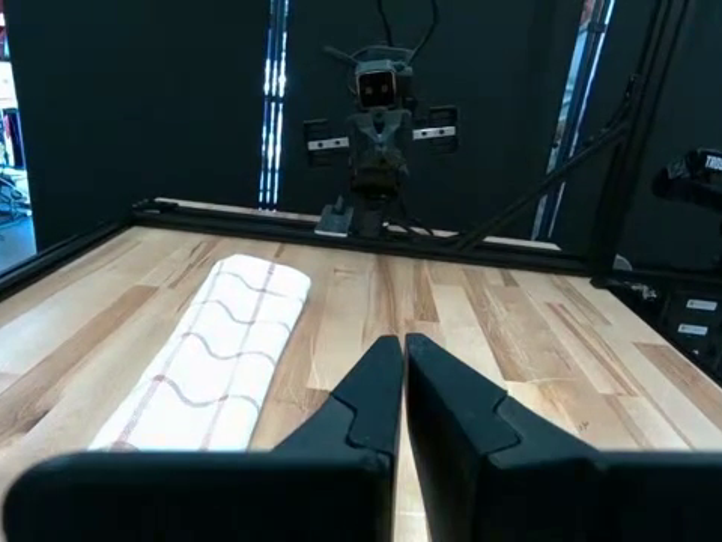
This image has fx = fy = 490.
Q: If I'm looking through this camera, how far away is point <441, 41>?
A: Close to 4.4 feet.
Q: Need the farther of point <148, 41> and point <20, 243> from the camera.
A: My answer is point <20, 243>.
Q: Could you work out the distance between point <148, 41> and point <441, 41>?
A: The distance is about 2.8 feet.
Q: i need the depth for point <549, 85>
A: Estimated at 4.5 feet.
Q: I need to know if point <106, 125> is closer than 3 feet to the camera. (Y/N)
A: N.
